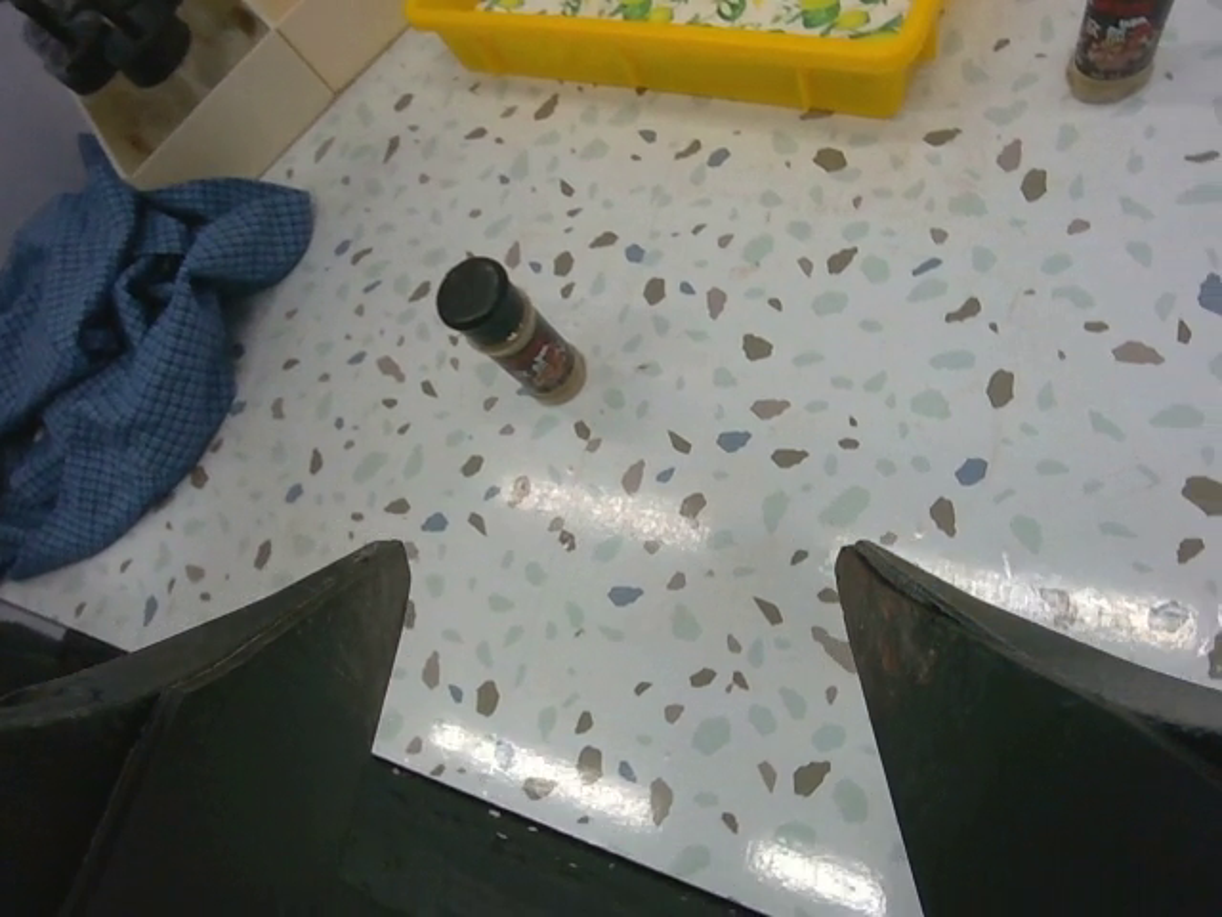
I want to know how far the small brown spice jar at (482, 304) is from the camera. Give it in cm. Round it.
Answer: Around 37 cm
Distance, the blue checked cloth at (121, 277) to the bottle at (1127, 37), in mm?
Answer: Around 640 mm
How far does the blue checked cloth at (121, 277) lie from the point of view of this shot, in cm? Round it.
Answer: Around 54 cm
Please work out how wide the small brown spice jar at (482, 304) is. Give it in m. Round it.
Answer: Around 0.03 m
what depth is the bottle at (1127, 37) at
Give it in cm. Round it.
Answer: Around 36 cm
